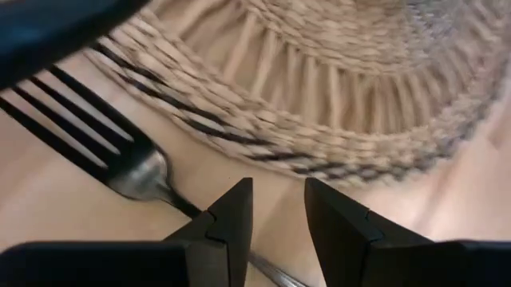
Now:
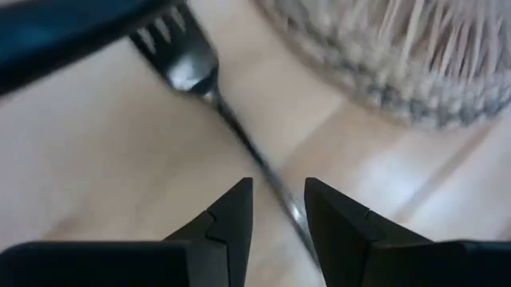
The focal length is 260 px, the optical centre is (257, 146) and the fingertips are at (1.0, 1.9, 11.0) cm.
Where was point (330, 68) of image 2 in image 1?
[264, 158]
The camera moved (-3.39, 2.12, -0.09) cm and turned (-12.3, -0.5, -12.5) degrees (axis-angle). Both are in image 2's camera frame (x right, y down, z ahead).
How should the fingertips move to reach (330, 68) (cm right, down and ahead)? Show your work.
Match in image 1: (264, 158)
Lens distortion: small
With the camera's turn undone = (264, 158) rotated by (12.3, 0.5, 12.5) degrees = (270, 104)
Shift in x = 270 - 330 = -60 px
Pixels from centre = 270 - 257 = 13 px
Depth = (focal length * move right - pixels from centre * move ahead) / shift = (260 * (-3.39) - 13 * (-0.09)) / (-60) = (-881.4 - (-1.17)) / (-60) = -880.23 / (-60) = 14.7 cm
Right of the camera = (x - centre x) * depth / focal length = (330 - 257) * 14.7 / 260 = 4.1 cm
Down from the camera = (y - centre y) * depth / focal length = (68 - 146) * 14.7 / 260 = -4.4 cm
From the fingertips = (right, down, depth) - fingertips = (4.1, -4.4, 14.7) - (1.0, 1.9, 11.0) = (3.1, -6.3, 3.7) cm
Would closing now pinch that exact spot? no
